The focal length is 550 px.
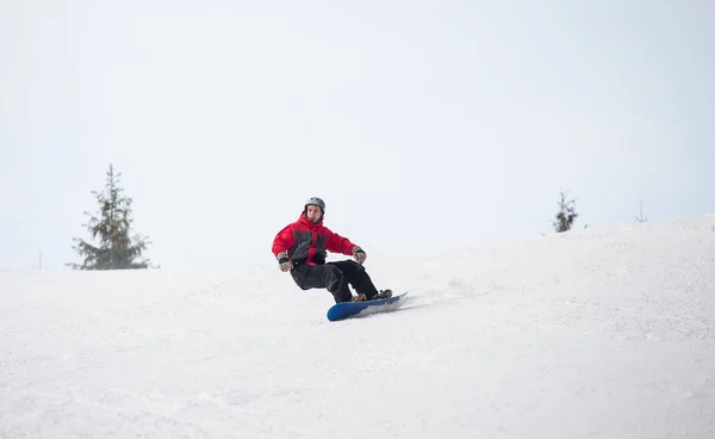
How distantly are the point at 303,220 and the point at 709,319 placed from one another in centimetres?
410

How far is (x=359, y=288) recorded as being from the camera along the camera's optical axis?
636 centimetres

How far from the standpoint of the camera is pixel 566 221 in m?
31.2

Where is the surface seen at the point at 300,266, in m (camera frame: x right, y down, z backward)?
(-0.65, 0.54, -6.29)

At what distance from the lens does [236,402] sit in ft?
9.88

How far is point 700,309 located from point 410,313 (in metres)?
2.52

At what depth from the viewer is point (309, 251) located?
638 centimetres

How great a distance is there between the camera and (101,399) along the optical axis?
3.15m

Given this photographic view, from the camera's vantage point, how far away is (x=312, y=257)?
645 cm

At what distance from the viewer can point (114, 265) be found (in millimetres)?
27766

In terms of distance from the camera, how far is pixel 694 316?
4258 mm

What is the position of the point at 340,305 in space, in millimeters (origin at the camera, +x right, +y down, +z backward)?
(-180, 898, -5676)

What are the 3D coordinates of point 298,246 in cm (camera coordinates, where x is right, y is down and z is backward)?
(-68, 31, -634)

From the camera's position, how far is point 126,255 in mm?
28016
